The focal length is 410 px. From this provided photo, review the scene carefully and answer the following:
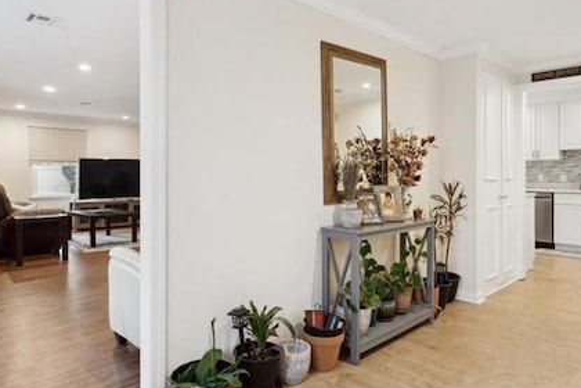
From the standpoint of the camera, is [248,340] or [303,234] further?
[303,234]

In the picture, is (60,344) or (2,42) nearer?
(60,344)

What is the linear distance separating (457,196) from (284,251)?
7.52 feet

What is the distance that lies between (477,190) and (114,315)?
3466 millimetres

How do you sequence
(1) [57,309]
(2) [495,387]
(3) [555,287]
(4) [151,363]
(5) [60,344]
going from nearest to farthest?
(4) [151,363] < (2) [495,387] < (5) [60,344] < (1) [57,309] < (3) [555,287]

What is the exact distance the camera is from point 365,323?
296 cm

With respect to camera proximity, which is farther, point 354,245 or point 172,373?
point 354,245

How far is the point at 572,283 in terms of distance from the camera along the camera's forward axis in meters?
4.85

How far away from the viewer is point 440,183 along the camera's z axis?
14.1 feet

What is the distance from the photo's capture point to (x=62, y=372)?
263 centimetres

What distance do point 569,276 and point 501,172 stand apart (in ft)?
5.98

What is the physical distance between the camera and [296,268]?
112 inches

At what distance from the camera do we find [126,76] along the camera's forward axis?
548 centimetres

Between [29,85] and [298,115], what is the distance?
5.05 m

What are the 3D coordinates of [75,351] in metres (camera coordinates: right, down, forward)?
(-1.57, 1.14, 2.94)

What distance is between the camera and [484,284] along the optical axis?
4247 mm

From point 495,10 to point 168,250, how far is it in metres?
3.04

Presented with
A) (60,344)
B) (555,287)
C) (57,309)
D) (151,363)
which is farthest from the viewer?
(555,287)

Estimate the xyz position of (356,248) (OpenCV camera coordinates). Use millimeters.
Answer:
(440, 368, 2783)

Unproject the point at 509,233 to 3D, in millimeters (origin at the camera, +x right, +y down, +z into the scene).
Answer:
(2494, 448, 4749)

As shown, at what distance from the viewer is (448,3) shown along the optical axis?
10.1 ft

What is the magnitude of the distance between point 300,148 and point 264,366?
142 cm

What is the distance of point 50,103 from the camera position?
23.9 ft
